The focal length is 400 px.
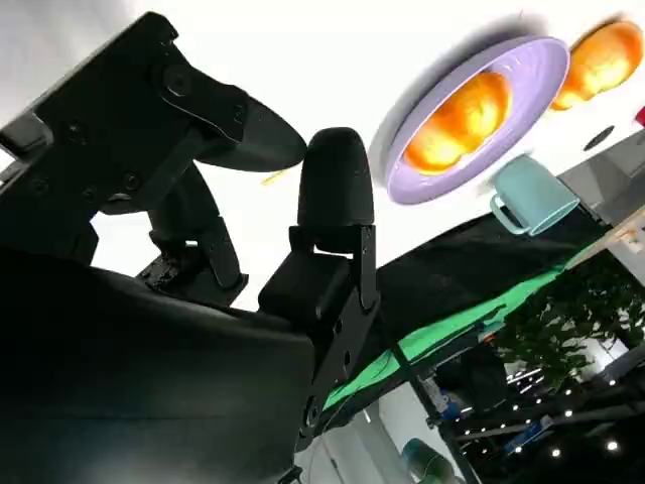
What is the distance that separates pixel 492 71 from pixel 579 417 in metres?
5.798

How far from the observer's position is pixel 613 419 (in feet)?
15.163

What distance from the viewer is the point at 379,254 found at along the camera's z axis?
59.4cm

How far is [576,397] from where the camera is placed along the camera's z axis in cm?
481.1

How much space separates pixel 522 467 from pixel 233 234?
5.870m

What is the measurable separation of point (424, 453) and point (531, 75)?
1.259 metres

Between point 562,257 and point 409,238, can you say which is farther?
point 562,257

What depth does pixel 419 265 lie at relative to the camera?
1.014 meters

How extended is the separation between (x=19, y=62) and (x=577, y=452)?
19.654 feet

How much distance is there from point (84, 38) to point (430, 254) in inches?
37.47

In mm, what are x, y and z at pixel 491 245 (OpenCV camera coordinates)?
(456, -2, 1070)

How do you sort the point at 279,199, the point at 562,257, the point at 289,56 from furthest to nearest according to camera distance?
the point at 562,257 > the point at 279,199 > the point at 289,56

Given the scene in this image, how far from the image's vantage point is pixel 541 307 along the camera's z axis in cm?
367.2

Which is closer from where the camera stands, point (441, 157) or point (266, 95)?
point (266, 95)

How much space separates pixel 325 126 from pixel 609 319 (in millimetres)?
4058

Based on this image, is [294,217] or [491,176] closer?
[294,217]

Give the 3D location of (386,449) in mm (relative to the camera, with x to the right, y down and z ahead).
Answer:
(264, 847, 1634)

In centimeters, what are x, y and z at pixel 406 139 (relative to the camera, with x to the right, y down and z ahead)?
(6.8, -8.6, 31.9)

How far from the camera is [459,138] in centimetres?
31.8

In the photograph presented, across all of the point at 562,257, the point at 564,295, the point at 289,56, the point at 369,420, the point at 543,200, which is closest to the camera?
the point at 289,56

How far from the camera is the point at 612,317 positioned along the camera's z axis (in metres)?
3.385

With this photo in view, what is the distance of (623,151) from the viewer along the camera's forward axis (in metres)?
2.014

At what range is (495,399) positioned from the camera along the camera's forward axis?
3107 mm
